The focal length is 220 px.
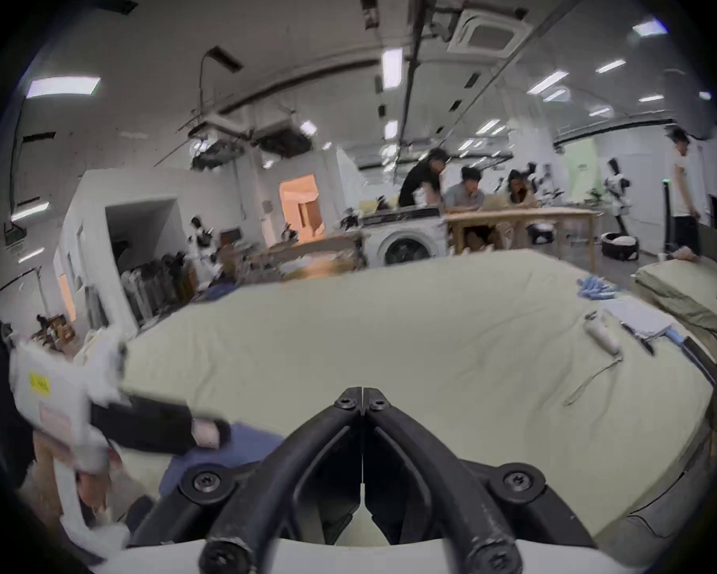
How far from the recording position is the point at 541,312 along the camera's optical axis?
433mm

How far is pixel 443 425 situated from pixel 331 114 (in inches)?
380.62

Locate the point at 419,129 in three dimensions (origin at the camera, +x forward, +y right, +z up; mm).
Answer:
(7154, 2321, 6123)

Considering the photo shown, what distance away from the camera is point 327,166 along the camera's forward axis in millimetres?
5932

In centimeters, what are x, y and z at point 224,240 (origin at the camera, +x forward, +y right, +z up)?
(485.4, -330.3, 115.6)

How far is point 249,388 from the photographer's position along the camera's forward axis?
0.379 meters

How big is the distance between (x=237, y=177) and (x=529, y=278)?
7.150 m

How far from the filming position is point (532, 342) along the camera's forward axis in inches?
13.63

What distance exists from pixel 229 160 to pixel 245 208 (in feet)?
5.053

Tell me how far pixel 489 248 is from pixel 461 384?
2.173 metres

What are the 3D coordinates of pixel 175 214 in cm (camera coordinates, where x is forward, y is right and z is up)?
(390.4, -423.2, 169.6)

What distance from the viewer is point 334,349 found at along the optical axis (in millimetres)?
480

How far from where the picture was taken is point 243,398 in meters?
0.353

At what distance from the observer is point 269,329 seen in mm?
635

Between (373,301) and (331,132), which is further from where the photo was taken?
(331,132)

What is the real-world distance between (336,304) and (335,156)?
640.4cm

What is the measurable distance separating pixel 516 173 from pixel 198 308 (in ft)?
9.992

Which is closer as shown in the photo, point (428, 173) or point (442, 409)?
point (442, 409)

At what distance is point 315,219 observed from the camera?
259.76 inches

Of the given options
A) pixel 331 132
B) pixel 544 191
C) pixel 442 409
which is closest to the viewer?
pixel 442 409

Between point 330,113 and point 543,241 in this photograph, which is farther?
point 330,113

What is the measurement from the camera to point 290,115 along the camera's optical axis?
6443mm

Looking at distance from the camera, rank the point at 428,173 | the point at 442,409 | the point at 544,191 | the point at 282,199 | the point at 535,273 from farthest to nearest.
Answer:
the point at 282,199 > the point at 544,191 > the point at 428,173 > the point at 535,273 > the point at 442,409
